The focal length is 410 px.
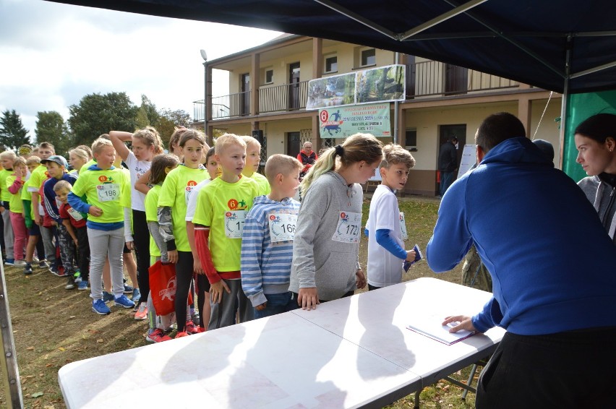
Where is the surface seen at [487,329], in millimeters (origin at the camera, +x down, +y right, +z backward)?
(535, 766, -1730)

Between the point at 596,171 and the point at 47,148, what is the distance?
717 cm

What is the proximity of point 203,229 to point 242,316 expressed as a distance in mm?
729

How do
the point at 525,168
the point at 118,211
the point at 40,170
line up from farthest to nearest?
the point at 40,170 > the point at 118,211 > the point at 525,168

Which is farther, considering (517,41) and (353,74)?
(353,74)

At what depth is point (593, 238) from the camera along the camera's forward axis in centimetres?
131

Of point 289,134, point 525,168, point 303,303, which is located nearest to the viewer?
point 525,168

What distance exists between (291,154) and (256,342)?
18576 millimetres

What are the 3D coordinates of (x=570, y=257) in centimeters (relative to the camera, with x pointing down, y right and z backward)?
(16, 81, -126)

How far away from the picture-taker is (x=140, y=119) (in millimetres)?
47281

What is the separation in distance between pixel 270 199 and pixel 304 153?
8.12m

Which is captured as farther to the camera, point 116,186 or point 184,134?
point 116,186

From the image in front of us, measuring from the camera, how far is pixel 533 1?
2.48 m

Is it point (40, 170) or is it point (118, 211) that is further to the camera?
point (40, 170)

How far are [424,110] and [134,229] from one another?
1285cm

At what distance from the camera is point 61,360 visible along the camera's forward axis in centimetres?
357

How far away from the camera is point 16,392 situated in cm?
164

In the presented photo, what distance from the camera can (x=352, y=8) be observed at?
2.29 metres

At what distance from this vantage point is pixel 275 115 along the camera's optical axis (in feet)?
59.9

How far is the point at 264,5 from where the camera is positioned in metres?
2.07

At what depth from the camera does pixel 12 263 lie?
7148 millimetres

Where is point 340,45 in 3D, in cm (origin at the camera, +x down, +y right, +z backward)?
(-664, 134, -1689)

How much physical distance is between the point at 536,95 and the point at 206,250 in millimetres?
11332
